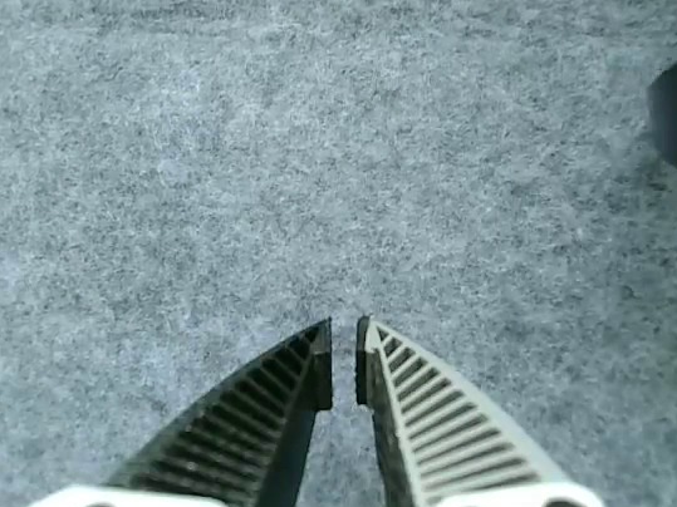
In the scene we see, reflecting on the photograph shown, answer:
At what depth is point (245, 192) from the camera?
0.150 m

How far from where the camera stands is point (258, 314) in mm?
145

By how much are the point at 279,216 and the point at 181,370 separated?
46 mm

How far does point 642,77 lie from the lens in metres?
0.140

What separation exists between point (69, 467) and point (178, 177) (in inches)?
3.06

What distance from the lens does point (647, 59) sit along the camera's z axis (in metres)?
0.140

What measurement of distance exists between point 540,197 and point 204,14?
10.4cm

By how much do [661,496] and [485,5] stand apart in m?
0.126

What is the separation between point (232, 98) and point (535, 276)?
9.1cm

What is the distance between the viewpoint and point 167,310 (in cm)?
14.8

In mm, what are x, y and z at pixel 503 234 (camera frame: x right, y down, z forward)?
(40, -5, 139)

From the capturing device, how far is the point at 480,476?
8.1 centimetres

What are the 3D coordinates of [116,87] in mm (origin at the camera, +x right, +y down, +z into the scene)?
(-62, -46, 160)

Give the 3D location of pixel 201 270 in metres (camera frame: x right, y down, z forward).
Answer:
(-0.035, 0.004, 0.149)

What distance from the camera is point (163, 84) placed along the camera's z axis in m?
0.158

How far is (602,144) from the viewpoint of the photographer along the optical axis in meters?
0.138

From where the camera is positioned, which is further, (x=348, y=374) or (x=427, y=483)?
(x=348, y=374)

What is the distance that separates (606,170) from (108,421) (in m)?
0.138

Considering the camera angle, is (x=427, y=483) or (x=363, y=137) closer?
(x=427, y=483)

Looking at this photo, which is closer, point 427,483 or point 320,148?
point 427,483

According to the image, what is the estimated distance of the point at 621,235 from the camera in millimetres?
134
